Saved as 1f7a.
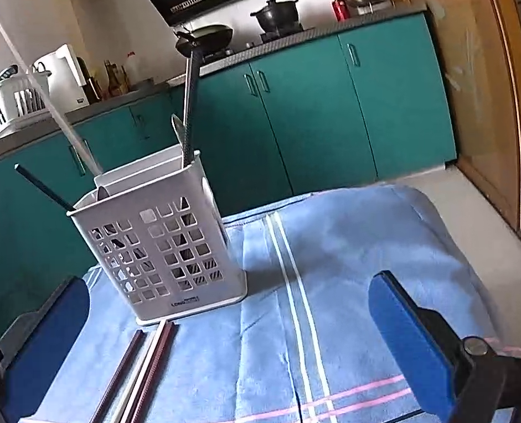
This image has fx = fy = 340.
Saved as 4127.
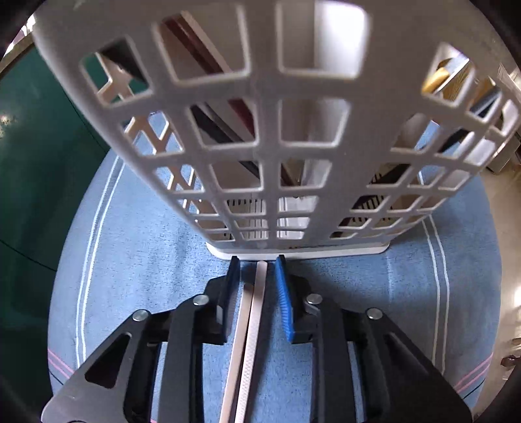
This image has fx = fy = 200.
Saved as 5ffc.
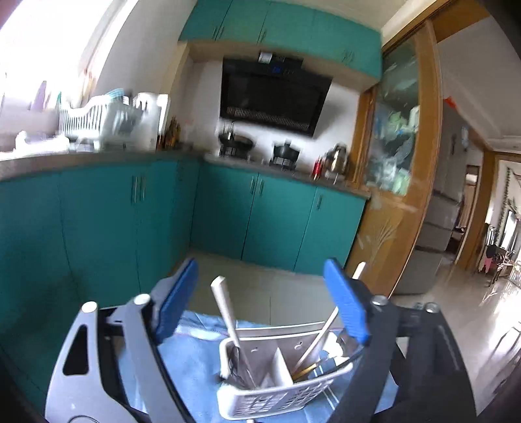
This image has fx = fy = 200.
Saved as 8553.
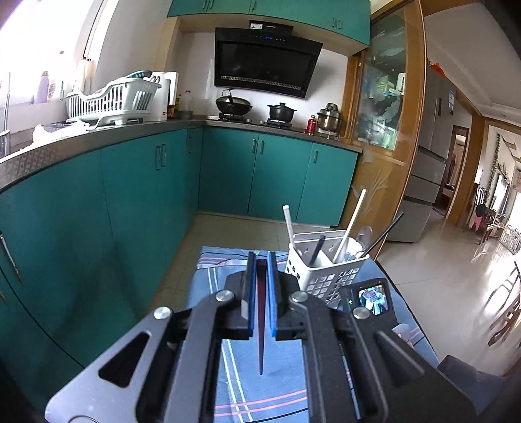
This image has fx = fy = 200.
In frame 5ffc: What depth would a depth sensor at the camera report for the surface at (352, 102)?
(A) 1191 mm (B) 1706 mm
B
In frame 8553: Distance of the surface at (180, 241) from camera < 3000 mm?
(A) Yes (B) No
A
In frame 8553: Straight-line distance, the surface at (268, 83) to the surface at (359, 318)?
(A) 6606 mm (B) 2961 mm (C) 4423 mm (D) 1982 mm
D
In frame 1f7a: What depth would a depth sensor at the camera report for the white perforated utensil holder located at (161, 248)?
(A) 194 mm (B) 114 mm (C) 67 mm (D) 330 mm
D
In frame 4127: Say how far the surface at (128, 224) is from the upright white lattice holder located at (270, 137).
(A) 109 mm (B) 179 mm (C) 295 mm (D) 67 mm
B
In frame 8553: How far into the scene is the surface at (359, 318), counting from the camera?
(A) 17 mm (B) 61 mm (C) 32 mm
B
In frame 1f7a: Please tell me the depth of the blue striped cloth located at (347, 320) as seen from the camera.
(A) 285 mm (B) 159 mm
A
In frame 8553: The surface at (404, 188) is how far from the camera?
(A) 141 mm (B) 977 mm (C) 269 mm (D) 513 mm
B
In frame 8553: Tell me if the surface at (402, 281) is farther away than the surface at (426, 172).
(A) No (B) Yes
A
